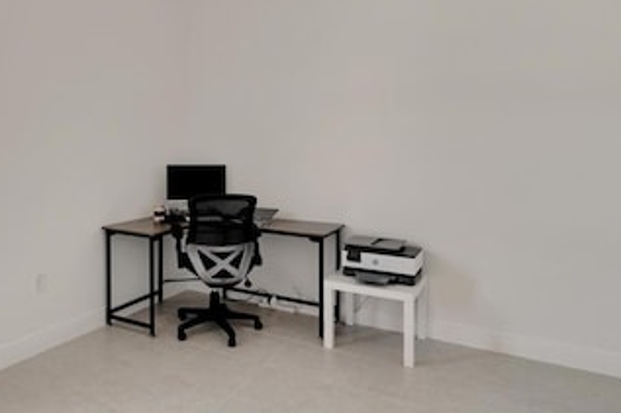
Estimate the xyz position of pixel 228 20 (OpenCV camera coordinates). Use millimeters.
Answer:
(-726, -1637, 4233)

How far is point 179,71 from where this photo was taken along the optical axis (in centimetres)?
432

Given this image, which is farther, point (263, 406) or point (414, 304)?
point (414, 304)

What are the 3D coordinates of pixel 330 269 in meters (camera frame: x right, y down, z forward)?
(0.10, 0.46, 4.18)

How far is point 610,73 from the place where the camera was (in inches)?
134

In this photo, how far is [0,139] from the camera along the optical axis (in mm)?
2719

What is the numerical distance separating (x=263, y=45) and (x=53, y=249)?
2321 mm

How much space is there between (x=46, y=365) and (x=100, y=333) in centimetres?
55

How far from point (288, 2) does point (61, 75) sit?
6.35 feet

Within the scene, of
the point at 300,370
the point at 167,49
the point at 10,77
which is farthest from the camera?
the point at 167,49

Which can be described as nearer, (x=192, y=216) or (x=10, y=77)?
(x=10, y=77)

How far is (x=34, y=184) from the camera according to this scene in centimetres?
300

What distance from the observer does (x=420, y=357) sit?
364 cm

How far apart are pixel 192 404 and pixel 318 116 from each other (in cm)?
228

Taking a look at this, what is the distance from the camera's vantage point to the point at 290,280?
4.33 m

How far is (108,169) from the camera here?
364 centimetres

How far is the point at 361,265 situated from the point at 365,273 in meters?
0.06

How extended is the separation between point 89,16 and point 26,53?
2.11 ft

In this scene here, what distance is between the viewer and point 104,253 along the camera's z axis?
3.64 metres

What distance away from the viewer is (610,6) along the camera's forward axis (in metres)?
3.35

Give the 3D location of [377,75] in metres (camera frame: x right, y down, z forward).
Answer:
(0.46, -0.99, 3.87)

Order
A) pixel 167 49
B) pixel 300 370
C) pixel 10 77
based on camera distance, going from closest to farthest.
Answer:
pixel 10 77 < pixel 300 370 < pixel 167 49
